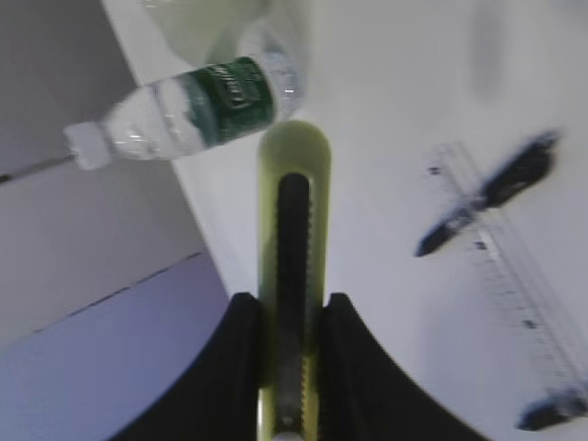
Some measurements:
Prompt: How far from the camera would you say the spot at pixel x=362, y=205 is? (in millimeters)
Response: It's about 401 mm away.

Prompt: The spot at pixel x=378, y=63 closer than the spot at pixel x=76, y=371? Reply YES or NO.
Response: YES

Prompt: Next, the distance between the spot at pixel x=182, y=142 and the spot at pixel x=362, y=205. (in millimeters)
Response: It comes to 149 mm.

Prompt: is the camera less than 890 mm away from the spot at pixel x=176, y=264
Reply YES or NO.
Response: NO

